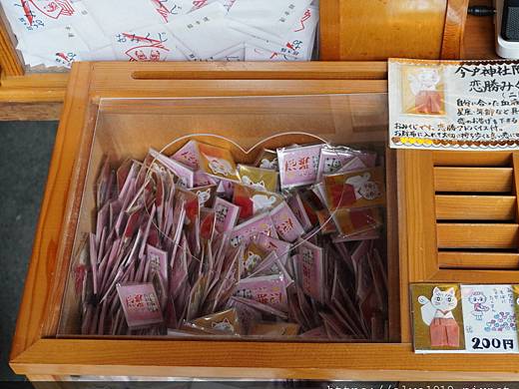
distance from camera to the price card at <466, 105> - 0.93 metres
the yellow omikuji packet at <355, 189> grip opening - 0.04 metres
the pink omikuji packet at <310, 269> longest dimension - 0.06 metres
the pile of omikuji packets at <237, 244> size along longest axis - 0.30 metres
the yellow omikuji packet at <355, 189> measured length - 0.06 metres
